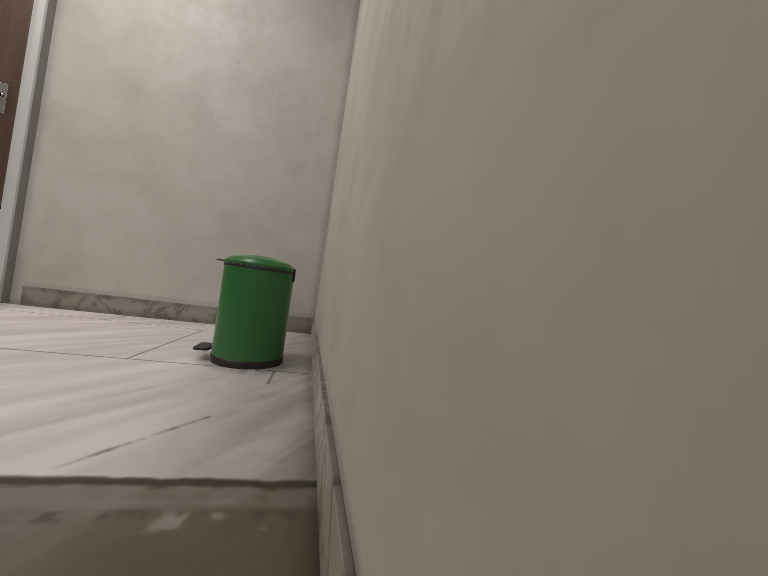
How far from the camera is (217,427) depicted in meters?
0.619

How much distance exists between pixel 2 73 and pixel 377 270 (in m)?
2.441

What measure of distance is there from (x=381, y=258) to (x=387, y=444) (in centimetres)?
16.6

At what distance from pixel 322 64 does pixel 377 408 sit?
2263 millimetres

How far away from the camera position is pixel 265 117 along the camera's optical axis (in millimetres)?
1831

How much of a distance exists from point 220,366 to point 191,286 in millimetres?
964

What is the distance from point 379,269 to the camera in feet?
1.000

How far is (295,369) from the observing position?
1100 millimetres

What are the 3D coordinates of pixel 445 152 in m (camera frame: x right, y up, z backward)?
(0.036, 0.079, -0.177)

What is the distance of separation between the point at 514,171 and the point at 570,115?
24 millimetres

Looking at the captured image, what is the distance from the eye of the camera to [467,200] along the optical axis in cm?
14.2

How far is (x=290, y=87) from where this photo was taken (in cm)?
186.2

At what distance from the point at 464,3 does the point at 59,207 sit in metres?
2.263

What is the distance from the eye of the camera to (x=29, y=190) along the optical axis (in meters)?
1.568

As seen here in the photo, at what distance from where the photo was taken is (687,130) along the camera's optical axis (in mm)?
59

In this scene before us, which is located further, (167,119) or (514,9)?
(167,119)

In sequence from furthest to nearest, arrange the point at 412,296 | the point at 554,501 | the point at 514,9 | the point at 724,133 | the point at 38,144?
the point at 38,144 > the point at 412,296 > the point at 514,9 > the point at 554,501 > the point at 724,133

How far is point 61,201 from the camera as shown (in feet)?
5.252

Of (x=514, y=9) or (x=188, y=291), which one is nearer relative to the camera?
(x=514, y=9)

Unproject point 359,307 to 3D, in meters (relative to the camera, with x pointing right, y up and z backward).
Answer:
(-0.031, -0.025, -0.387)

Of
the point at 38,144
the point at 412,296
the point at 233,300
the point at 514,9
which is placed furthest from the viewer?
the point at 38,144

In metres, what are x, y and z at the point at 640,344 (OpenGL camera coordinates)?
(0.052, -0.011, -0.061)

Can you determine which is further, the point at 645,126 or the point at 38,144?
the point at 38,144
